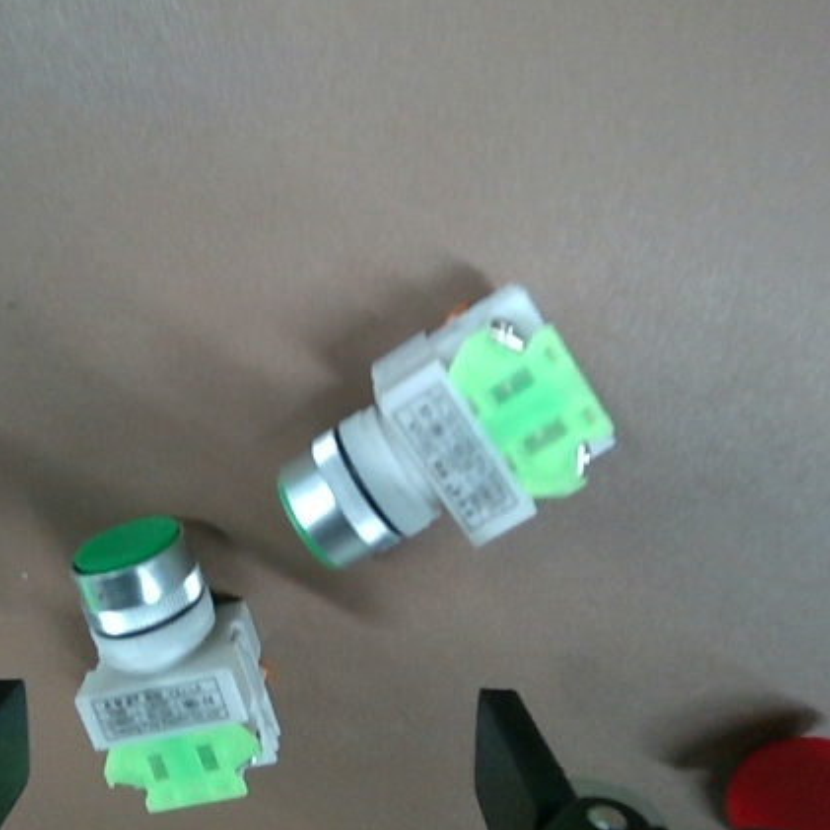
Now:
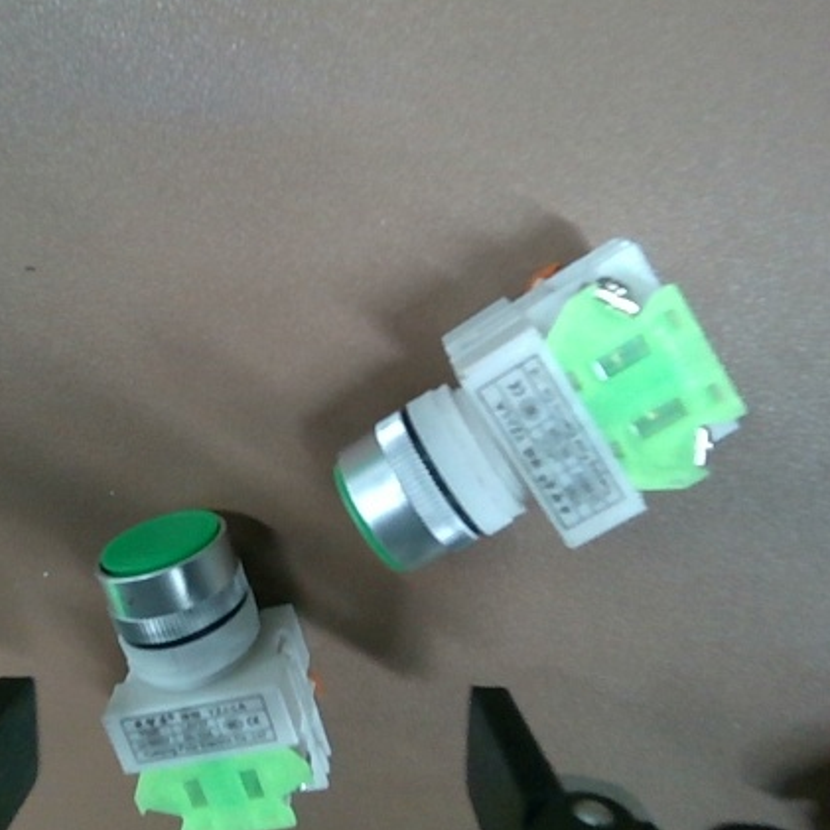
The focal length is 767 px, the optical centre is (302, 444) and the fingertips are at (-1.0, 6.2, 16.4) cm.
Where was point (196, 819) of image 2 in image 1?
[159, 791]
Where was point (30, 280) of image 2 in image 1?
[11, 314]
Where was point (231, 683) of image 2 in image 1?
[189, 667]
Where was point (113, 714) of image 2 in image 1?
[85, 697]
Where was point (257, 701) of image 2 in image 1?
[211, 683]
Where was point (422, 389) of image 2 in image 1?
[352, 410]
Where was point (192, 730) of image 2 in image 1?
[154, 709]
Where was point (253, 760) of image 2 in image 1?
[209, 736]
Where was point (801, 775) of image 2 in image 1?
[693, 747]
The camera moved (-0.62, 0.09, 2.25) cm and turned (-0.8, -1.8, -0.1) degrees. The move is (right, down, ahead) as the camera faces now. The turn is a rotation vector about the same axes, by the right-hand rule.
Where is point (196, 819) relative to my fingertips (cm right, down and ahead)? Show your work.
In image 1: (159, 791)
Lens distortion: small
Without the rotation = (159, 791) rotated by (0.8, 1.8, 0.1) degrees = (184, 776)
Disparity in y = 776 - 819 = -43 px
Pixels from centre = 776 - 444 = 332 px
Depth = (focal length * move down - pixels from centre * move ahead) / disparity = (767 * 0.09 - 332 * 2.25) / (-43) = (69.03 - 747) / (-43) = -677.97 / (-43) = 15.8 cm
Right of the camera = (x - centre x) * depth / focal length = (196 - 302) * 15.8 / 767 = -2.2 cm
Down from the camera = (y - centre y) * depth / focal length = (819 - 444) * 15.8 / 767 = 7.7 cm
From the fingertips = (right, down, depth) - fingertips = (-2.2, 7.7, 15.8) - (-1.0, 6.2, 16.4) = (-1.2, 1.5, -0.6) cm
Would the fingertips close on that exact spot? maybe
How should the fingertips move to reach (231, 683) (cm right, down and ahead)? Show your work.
In image 1: (189, 667)
Lens distortion: small
Without the rotation = (189, 667) rotated by (0.8, 1.8, 0.1) degrees = (214, 654)
Disparity in y = 654 - 683 = -29 px
Pixels from centre = 654 - 444 = 210 px
Depth = (focal length * move down - pixels from centre * move ahead) / disparity = (767 * 0.09 - 210 * 2.25) / (-29) = (69.03 - 472.5) / (-29) = -403.47 / (-29) = 13.9 cm
Right of the camera = (x - centre x) * depth / focal length = (231 - 302) * 13.9 / 767 = -1.3 cm
Down from the camera = (y - centre y) * depth / focal length = (683 - 444) * 13.9 / 767 = 4.3 cm
From the fingertips = (right, down, depth) - fingertips = (-1.3, 4.3, 13.9) - (-1.0, 6.2, 16.4) = (-0.3, -1.9, -2.5) cm
Would the fingertips close on that exact spot? no
